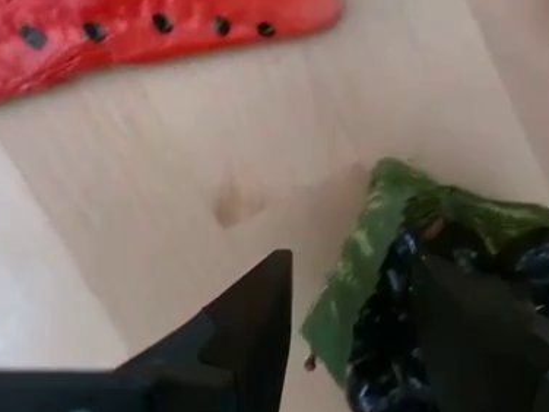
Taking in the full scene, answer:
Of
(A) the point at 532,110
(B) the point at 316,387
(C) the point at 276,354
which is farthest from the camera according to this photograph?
(B) the point at 316,387

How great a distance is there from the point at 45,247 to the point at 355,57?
108 mm

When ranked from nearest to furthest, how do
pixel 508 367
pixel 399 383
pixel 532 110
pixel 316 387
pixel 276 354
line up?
pixel 508 367
pixel 276 354
pixel 399 383
pixel 532 110
pixel 316 387

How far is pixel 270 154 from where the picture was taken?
5.39 inches

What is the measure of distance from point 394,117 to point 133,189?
0.079 metres

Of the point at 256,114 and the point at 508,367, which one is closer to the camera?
the point at 508,367

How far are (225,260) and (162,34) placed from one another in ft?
0.217

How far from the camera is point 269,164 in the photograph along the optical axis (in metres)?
0.138

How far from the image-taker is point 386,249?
108mm

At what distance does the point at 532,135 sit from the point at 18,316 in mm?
164

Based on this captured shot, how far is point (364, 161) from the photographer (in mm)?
135

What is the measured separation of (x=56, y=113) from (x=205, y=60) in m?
0.046

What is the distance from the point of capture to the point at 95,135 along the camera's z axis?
14.1cm

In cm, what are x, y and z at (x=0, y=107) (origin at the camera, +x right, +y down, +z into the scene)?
(-7.9, -2.9, 14.2)

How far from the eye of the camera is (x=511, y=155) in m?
0.131

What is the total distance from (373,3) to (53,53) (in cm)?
8.6

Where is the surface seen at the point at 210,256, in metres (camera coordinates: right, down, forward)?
(-0.019, 0.015, 0.145)

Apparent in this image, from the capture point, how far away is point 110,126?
14.0 centimetres

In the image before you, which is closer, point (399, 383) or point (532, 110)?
point (399, 383)

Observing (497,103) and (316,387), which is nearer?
(497,103)

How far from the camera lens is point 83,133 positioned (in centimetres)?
14.1

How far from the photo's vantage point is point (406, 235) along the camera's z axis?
0.110m

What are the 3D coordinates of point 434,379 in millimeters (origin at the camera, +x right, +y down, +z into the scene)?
(31, 33, 90)
